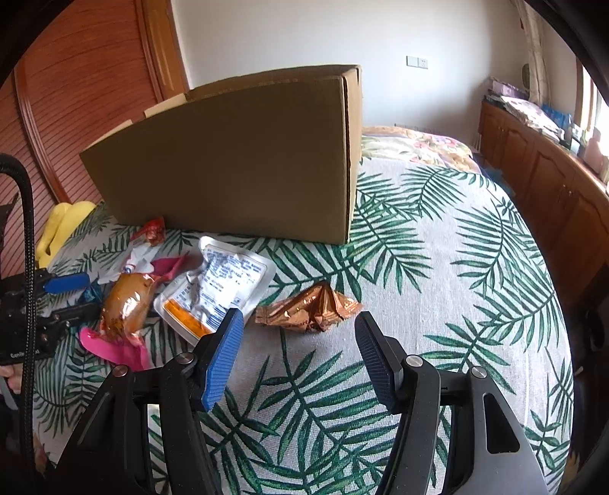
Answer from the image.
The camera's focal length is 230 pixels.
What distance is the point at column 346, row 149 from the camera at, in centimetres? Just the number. 12.3
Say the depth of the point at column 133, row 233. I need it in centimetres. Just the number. 23.7
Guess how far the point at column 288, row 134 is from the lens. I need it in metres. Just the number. 0.121
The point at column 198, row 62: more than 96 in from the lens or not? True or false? false
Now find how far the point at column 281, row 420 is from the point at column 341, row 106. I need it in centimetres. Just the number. 16.6
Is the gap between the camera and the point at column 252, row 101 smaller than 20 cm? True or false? true
